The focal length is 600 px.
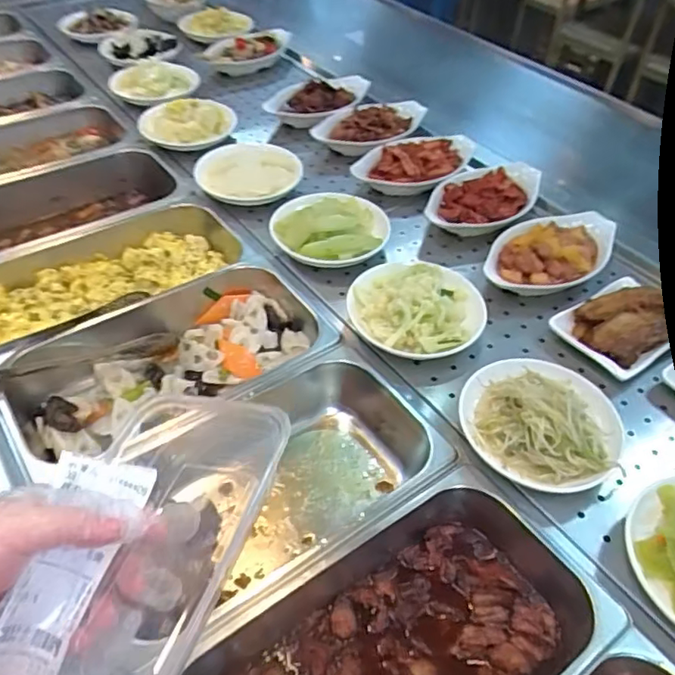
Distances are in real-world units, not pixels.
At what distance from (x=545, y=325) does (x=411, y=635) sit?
35.6cm

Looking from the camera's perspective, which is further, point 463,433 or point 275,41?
point 275,41

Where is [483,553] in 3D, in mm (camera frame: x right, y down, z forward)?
(128, 190, 527)

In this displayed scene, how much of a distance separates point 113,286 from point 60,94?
1.623ft

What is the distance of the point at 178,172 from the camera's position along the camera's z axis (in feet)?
2.719

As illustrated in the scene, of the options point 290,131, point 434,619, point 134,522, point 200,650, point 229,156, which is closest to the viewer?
point 134,522

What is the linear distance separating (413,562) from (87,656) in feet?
0.934

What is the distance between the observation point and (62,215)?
0.860 meters

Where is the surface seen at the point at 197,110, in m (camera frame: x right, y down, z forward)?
(-0.210, -0.340, 0.899)

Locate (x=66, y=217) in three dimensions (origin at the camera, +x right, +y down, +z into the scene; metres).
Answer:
(-0.390, -0.173, 0.865)

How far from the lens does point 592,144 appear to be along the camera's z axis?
170.3 cm

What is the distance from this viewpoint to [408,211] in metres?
0.815

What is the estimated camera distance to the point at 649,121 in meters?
1.649

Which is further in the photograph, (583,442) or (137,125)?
(137,125)

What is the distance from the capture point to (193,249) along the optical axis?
0.789 m

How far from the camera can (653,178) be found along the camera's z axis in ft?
5.637

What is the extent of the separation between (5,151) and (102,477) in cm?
77.9

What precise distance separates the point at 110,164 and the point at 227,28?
0.436 meters

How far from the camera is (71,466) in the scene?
1.105 feet

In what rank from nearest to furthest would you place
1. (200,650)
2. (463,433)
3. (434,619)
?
(200,650) → (434,619) → (463,433)

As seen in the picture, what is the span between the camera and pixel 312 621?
473mm

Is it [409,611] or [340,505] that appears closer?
[409,611]

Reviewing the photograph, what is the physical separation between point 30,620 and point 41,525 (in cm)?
5.9
